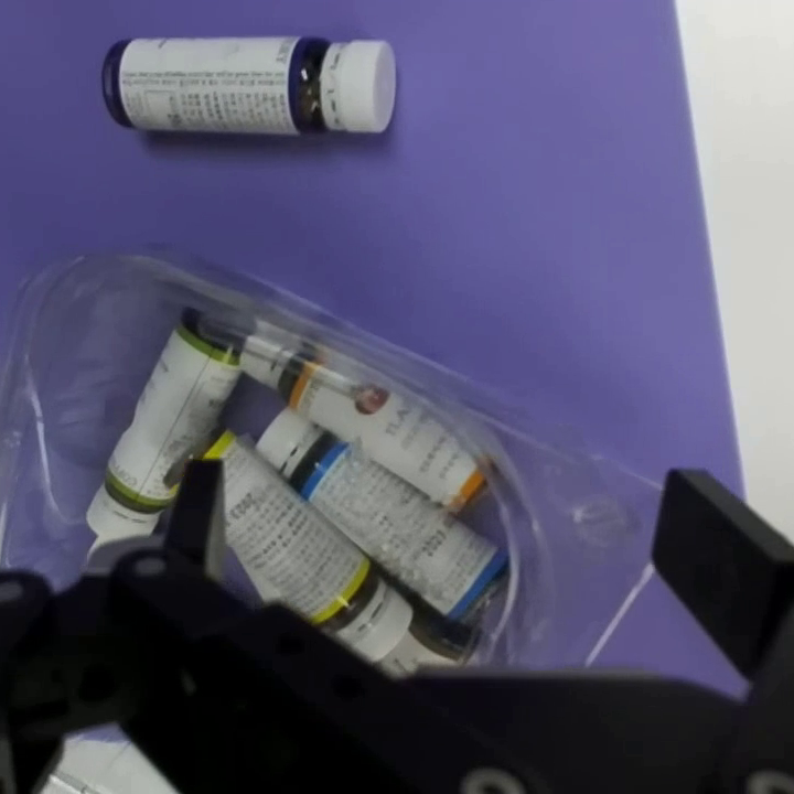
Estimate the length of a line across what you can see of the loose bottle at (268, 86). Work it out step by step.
Actual size: about 8.0 cm
Endpoints: (103, 86), (396, 86)
Size in the image = 396 - 103 = 293 px
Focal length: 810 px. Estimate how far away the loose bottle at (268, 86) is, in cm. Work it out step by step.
Distance = focal length * actual size / size in the image = 810 * 8.0 / 293 = 22.1 cm
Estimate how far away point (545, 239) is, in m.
0.214
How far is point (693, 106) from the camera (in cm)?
19.4
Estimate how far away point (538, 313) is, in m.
0.219
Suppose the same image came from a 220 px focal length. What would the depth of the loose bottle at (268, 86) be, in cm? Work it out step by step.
Distance = focal length * actual size / size in the image = 220 * 8.0 / 293 = 6.0 cm
